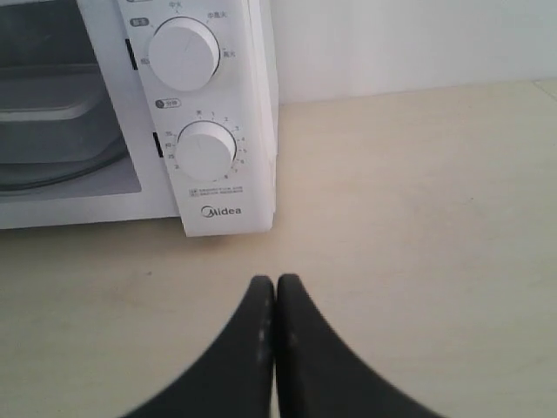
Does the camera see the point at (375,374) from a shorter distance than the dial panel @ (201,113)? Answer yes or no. yes
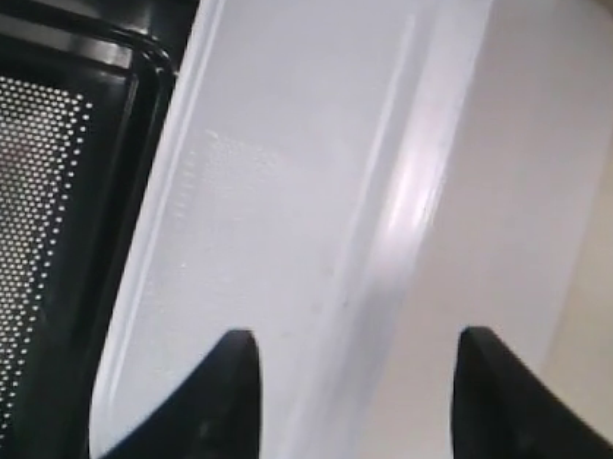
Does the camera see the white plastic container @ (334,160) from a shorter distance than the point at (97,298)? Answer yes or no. yes
